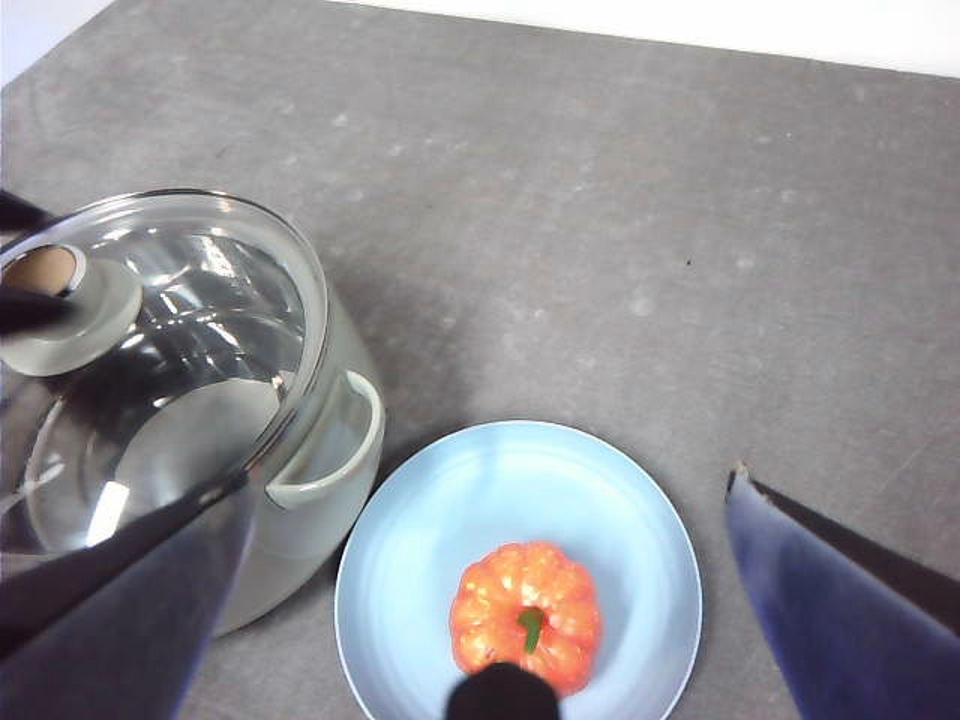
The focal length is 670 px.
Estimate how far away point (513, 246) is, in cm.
54.7
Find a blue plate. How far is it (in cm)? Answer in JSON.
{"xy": [495, 483], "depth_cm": 42.8}
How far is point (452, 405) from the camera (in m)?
0.468
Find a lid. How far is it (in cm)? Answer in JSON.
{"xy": [168, 386], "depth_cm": 47.0}
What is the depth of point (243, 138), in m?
0.667
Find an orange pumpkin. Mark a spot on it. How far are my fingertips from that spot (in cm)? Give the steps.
Where the fingertips would meet: at (491, 488), depth ≈ 13.4 cm
Orange pumpkin: at (525, 611), depth ≈ 32.9 cm
Forward = object depth - fingertip depth = 32.9 - 13.4 = 19.5 cm
Right of the fingertips ≈ 1.6 cm
Down from the fingertips ≈ 9.7 cm
Total distance = √(forward² + right² + down²) = √(19.5² + 1.6² + 9.7²) = 21.8 cm
